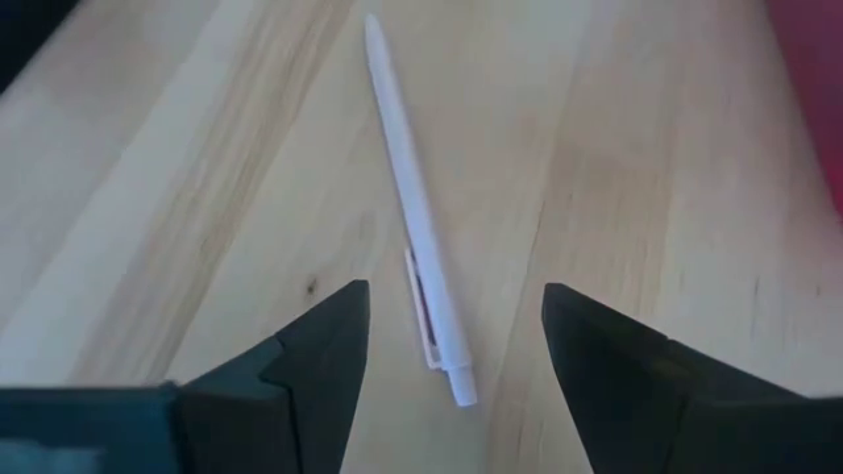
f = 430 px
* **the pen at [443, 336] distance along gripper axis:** 0.013 meters
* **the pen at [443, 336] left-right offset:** 0.003 meters to the left
